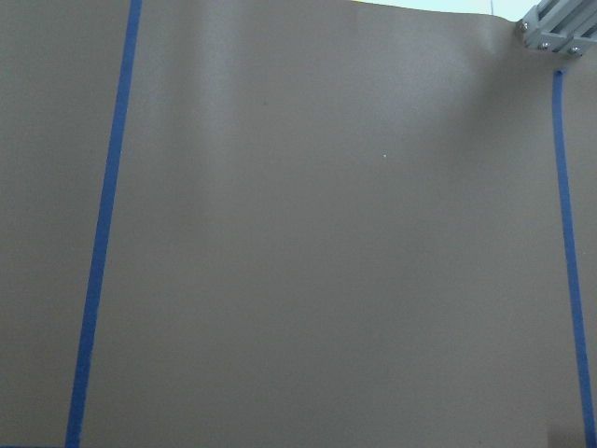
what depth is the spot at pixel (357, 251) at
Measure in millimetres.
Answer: 361
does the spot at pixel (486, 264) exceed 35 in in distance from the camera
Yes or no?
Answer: No.
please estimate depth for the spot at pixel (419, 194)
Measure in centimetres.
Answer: 37.8
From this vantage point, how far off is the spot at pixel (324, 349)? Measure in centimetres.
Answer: 34.1
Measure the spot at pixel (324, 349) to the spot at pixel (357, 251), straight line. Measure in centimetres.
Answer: 8.4
